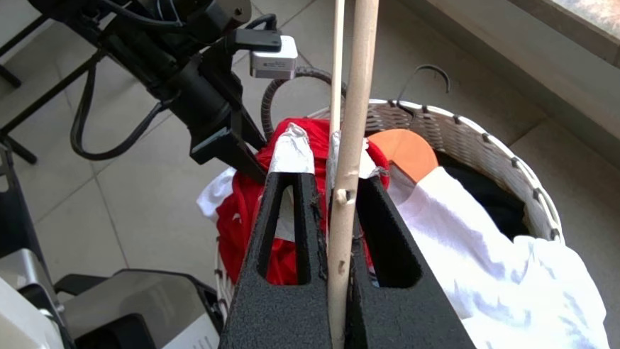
How far off is pixel (134, 6) from the basket located at (462, 131)?
A. 0.353 m B. 0.182 m C. 0.684 m
Answer:
A
Is the basket located at (462, 131) located more distant from the camera compared to pixel (230, 142)?
A. Yes B. No
Answer:
A
How far off is pixel (131, 225) from whoever took this picture?
A. 1.060 m B. 0.553 m
Answer:
A
Who is nearer to the camera, pixel (326, 29) or pixel (58, 71)?
A. pixel (326, 29) B. pixel (58, 71)
Answer:
A
Pixel (485, 91) is how far from the camera?
A. 1.388 m B. 0.888 m
Answer:
B
Is it more than 0.55 m from the camera to pixel (134, 6)?
A. No B. Yes
Answer:
A
Along the viewing direction, how far away is pixel (425, 137)?
A. 0.371 m B. 0.246 m C. 0.559 m
Answer:
C
